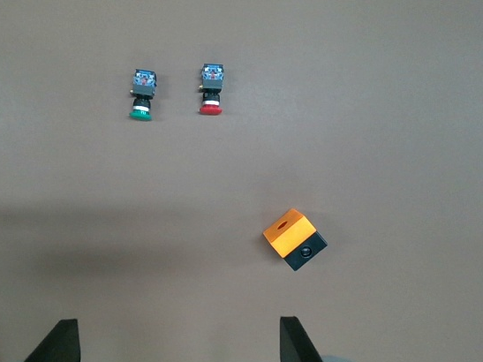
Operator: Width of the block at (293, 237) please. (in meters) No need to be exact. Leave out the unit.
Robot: 0.07
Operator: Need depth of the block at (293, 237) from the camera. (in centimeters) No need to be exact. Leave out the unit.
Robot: 56
